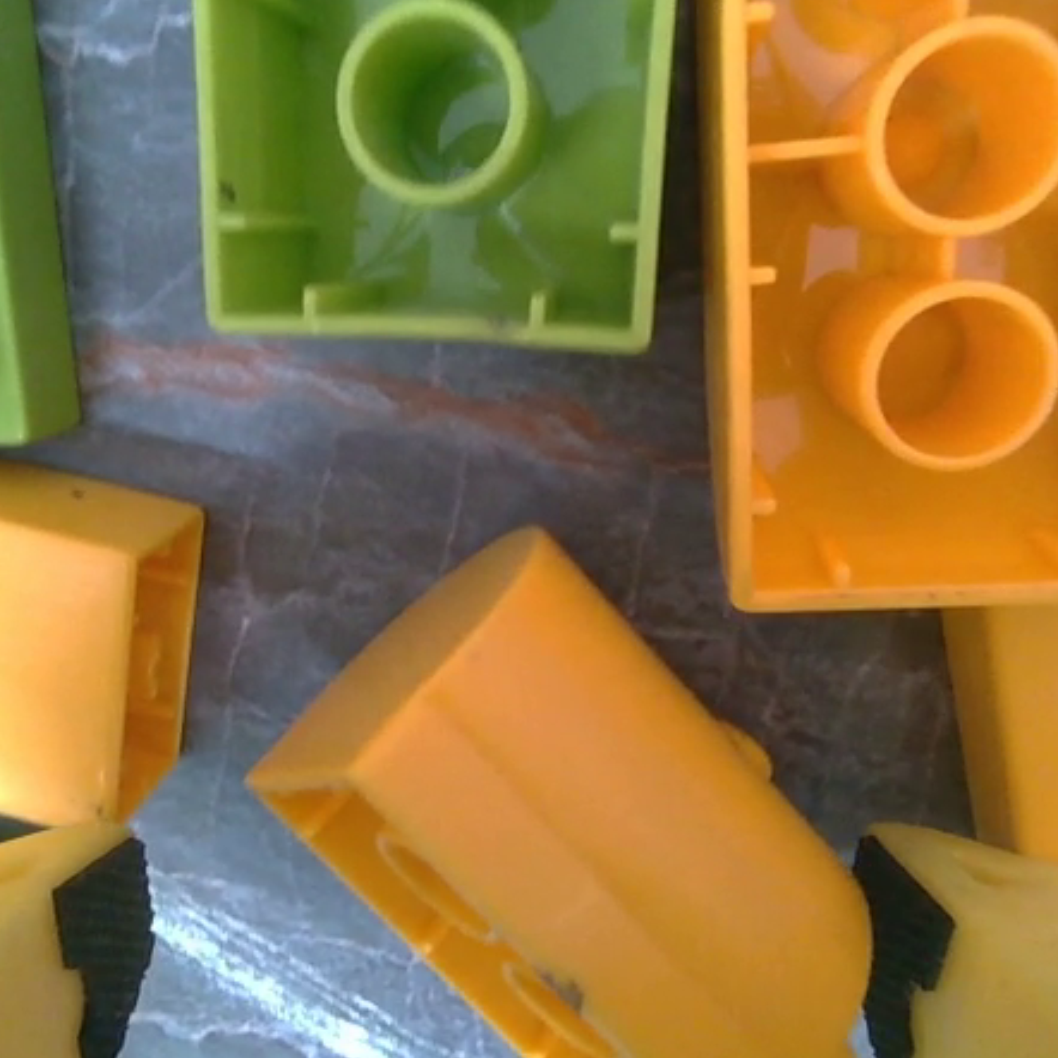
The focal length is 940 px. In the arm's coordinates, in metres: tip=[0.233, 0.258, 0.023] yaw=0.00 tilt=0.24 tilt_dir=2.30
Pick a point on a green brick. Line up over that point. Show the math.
Green brick: pixel (432, 120)
Where the gripper would land: (497, 865)
Gap right in the picture ≈ -0.007 m
Gap up in the picture ≈ 0.070 m
Picture right, in the arm's axes = (cos(yaw), sin(yaw)) = (cos(0.00), sin(0.00)) = (1.000, 0.000)
Picture up, in the arm's axes = (-sin(yaw), cos(yaw)) = (0.000, 1.000)
Move = gap right · picture right + gap up · picture up = -0.007 · (1.000, 0.000) + 0.070 · (0.000, 1.000) = (-0.007, 0.070) m
Goal = tip + move = (0.233, 0.258) + (-0.007, 0.070) = (0.226, 0.328) m
Length of the move = √((-0.007)² + 0.070²) = 0.070 m
Lined up before moving (within 0.02 m)? 0.070 ≥ 0.02, so no
